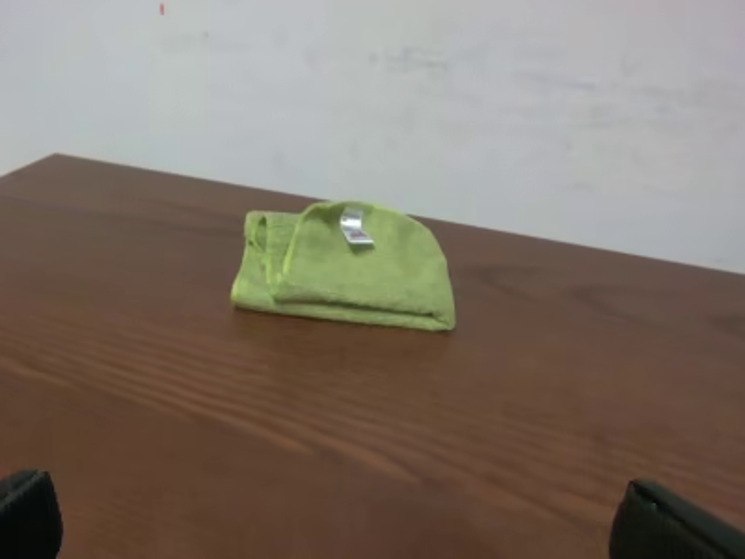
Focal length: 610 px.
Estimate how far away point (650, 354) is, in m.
0.434
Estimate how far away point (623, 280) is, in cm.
53.1
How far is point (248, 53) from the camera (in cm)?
63.6
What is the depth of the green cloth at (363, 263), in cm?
47.3
